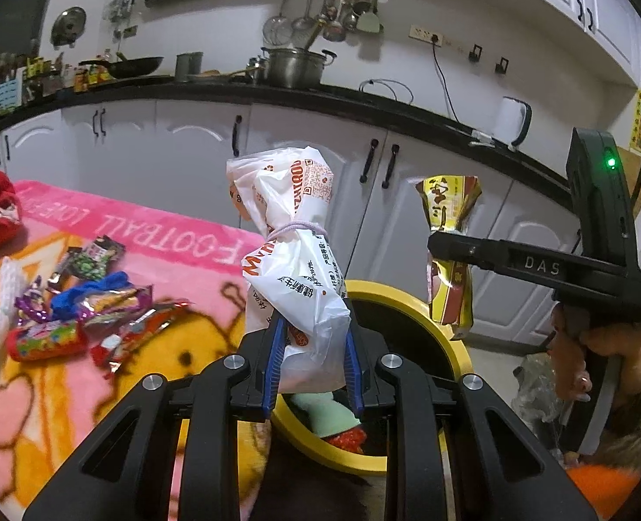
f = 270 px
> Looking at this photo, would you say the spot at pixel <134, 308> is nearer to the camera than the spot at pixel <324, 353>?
nope
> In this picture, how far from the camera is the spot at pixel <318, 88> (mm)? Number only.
933
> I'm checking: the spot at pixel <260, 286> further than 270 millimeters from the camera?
nope
